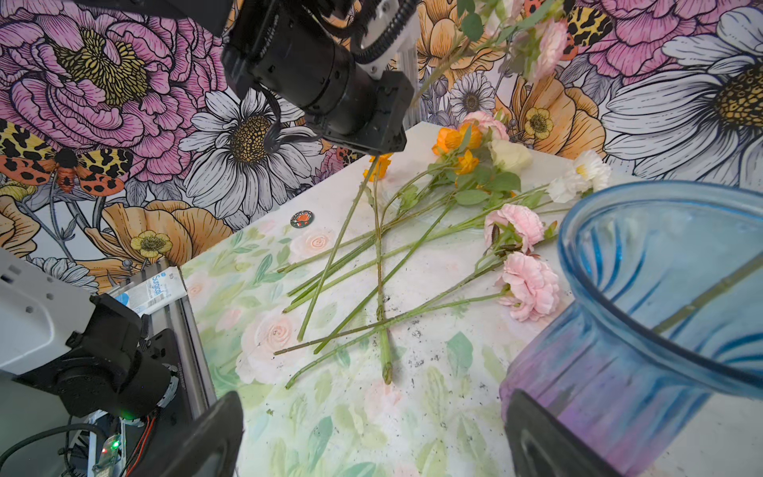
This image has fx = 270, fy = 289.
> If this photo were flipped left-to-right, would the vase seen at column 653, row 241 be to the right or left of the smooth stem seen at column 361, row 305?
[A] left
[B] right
[A] left
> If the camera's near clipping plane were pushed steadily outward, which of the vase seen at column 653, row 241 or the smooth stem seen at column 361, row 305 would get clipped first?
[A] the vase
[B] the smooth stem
[A] the vase
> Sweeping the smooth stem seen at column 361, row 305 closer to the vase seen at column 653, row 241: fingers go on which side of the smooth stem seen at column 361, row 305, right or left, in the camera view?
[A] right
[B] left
[B] left
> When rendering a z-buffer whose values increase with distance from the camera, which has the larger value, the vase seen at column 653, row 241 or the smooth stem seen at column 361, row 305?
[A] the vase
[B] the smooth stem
[B] the smooth stem
